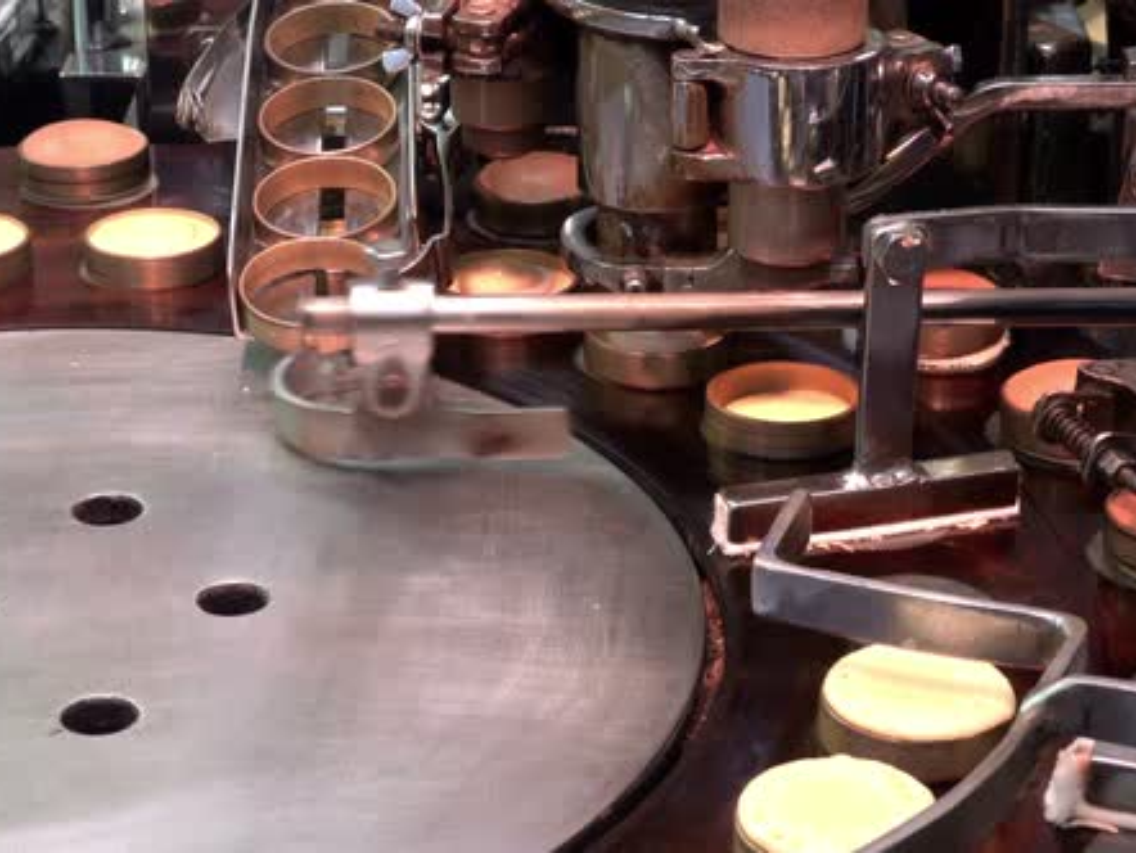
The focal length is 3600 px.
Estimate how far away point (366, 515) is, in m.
1.318
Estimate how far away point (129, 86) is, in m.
1.675
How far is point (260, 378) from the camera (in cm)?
140.4
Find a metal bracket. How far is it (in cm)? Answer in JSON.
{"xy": [887, 435], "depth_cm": 129.0}
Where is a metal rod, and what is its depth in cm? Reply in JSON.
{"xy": [795, 309], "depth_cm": 123.2}
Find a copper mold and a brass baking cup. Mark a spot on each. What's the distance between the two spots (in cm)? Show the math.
Copper mold: at (782, 432), depth ≈ 134.4 cm
Brass baking cup: at (913, 743), depth ≈ 115.9 cm
Offset in the image plane ≈ 10.4 cm
Depth offset = 134.4 - 115.9 = 18.5 cm
Total distance = √(offset in the image plane² + depth offset²) = √(10.4² + 18.5²) = 21.2 cm
